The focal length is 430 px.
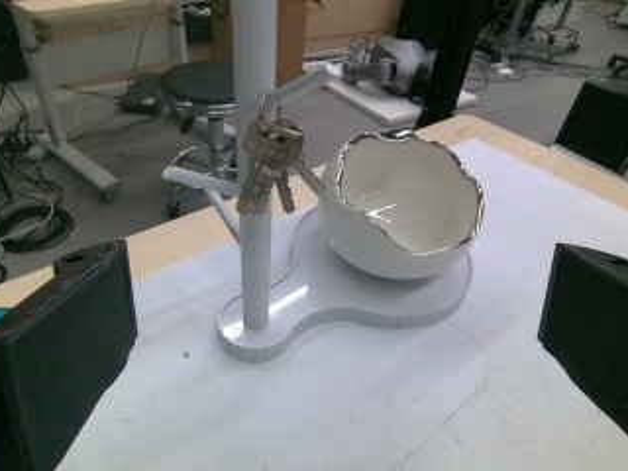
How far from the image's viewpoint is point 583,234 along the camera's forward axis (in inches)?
18.71

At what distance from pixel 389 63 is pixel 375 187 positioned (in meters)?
1.993

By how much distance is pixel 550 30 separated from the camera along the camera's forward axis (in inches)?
132.82

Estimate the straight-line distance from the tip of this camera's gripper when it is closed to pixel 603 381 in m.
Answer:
0.062

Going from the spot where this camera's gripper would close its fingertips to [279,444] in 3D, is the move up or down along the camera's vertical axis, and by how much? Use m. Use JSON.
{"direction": "down", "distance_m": 0.125}

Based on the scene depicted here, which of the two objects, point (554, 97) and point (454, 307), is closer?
point (454, 307)

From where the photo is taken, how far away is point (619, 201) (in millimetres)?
570

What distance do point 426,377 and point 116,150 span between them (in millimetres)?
1743

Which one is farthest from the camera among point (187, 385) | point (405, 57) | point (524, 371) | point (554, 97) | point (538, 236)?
point (554, 97)

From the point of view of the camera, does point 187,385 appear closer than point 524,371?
Yes

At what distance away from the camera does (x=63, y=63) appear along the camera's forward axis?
147.7cm

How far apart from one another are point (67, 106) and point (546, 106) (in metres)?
2.578

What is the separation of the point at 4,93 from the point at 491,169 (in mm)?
2446

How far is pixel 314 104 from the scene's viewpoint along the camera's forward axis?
7.425 feet

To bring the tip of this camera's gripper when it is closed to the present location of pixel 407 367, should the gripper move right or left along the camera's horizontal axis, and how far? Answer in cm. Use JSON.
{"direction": "right", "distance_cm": 6.5}

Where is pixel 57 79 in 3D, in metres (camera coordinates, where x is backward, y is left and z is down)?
(-1.490, 0.927, -0.565)

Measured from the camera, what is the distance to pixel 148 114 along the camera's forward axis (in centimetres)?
200.3

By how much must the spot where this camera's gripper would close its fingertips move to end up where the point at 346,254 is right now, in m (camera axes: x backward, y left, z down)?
(-0.233, -0.021, 0.008)

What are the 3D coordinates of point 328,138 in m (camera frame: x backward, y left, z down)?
(-1.993, -0.066, -0.452)

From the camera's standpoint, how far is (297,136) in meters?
0.211

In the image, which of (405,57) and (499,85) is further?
(499,85)

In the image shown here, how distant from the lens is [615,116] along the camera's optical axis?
1806mm

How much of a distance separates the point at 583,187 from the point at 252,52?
0.558m

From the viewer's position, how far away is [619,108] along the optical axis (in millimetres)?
1786

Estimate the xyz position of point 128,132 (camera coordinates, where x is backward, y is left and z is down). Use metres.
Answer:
(-1.858, 0.828, -0.459)

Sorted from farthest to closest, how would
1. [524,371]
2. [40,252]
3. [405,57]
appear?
[405,57], [40,252], [524,371]

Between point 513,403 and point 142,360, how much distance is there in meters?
0.268
